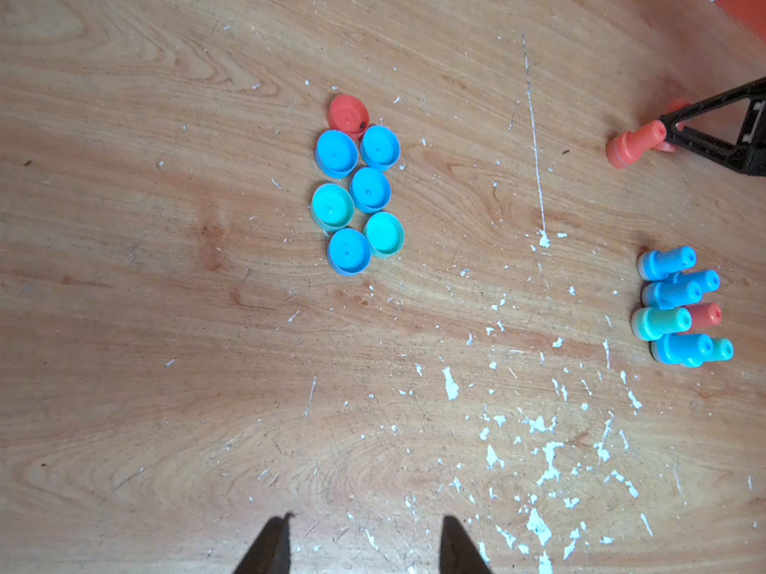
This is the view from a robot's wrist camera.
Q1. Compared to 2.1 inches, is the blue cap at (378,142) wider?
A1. no

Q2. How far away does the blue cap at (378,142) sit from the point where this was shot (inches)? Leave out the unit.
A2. 9.9

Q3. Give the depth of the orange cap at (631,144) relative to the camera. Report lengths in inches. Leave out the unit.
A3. 12.8

